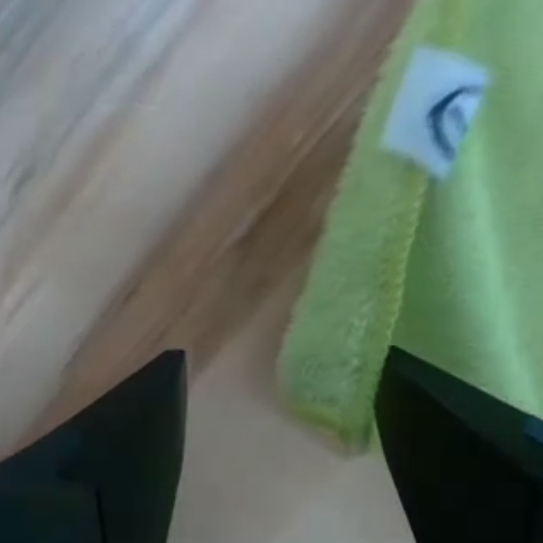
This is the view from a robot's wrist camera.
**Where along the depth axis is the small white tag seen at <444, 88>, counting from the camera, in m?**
0.104

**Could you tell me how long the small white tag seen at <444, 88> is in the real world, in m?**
0.022

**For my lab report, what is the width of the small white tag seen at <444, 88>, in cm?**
1.4

